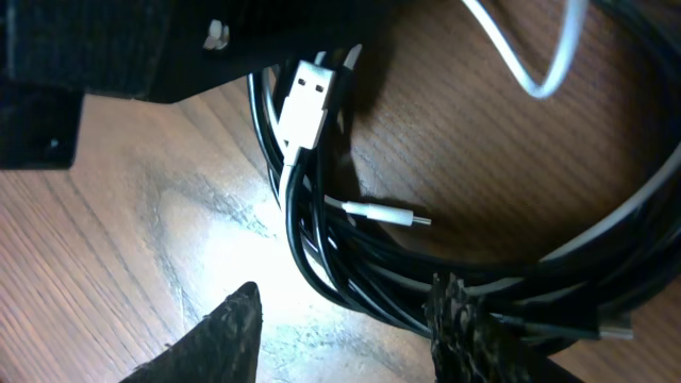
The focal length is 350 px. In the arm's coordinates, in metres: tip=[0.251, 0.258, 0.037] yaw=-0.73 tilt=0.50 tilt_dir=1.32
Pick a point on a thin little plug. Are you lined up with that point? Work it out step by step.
Thin little plug: at (396, 217)
Spot straight below the gripper: (358, 286)
Error right in the picture ≈ 0.013 m
Error up in the picture ≈ 0.025 m
Picture right, in the arm's axes = (cos(yaw), sin(yaw)) = (cos(-0.73), sin(-0.73)) = (0.745, -0.667)
Picture up, in the arm's axes = (-sin(yaw), cos(yaw)) = (0.667, 0.745)
Move = error right * picture right + error up * picture up = 0.013 * (0.745, -0.667) + 0.025 * (0.667, 0.745) = (0.026, 0.010) m
New position = tip + move = (0.251, 0.258) + (0.026, 0.010) = (0.277, 0.268) m
Distance to move = sqrt(0.026^2 + 0.010^2) = 0.028 m
Lined up (within 0.02 m)? 0.028 >= 0.02, so no
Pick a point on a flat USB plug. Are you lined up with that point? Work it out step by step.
Flat USB plug: at (309, 96)
Spot straight below the gripper: (358, 286)
Error right in the picture ≈ -0.014 m
Error up in the picture ≈ 0.065 m
Picture right, in the arm's axes = (cos(yaw), sin(yaw)) = (cos(-0.73), sin(-0.73)) = (0.745, -0.667)
Picture up, in the arm's axes = (-sin(yaw), cos(yaw)) = (0.667, 0.745)
Move = error right * picture right + error up * picture up = -0.014 * (0.745, -0.667) + 0.065 * (0.667, 0.745) = (0.033, 0.058) m
New position = tip + move = (0.251, 0.258) + (0.033, 0.058) = (0.284, 0.316) m
Distance to move = sqrt(0.033^2 + 0.058^2) = 0.067 m
Lined up (within 0.02 m)? 0.067 >= 0.02, so no
